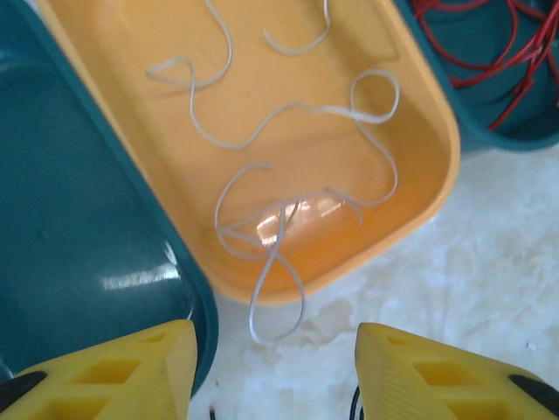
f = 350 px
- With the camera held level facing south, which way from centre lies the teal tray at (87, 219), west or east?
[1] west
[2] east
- 2
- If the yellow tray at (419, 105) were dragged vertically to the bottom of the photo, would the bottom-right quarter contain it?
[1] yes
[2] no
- 1
